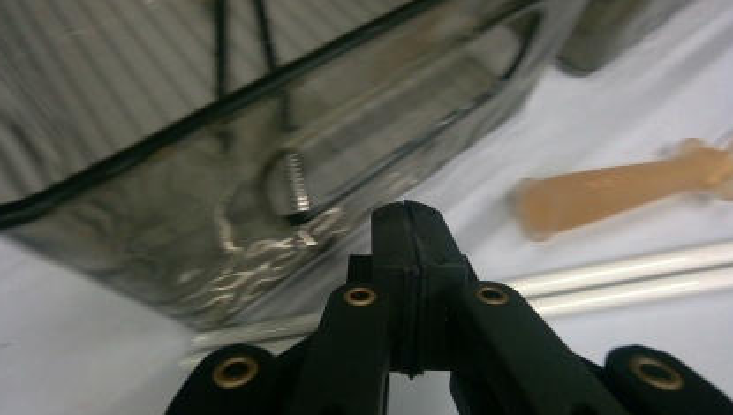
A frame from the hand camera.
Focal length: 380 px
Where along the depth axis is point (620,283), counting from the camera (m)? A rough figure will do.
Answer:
Somewhere near 0.13m.
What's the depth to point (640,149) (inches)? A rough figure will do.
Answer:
I'd estimate 6in.
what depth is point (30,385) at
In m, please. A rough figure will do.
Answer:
About 0.11m.
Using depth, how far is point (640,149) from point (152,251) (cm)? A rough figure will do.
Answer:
roughly 18cm
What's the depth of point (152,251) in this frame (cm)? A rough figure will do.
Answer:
Somewhere near 7cm.
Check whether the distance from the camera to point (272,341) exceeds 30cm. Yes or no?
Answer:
no
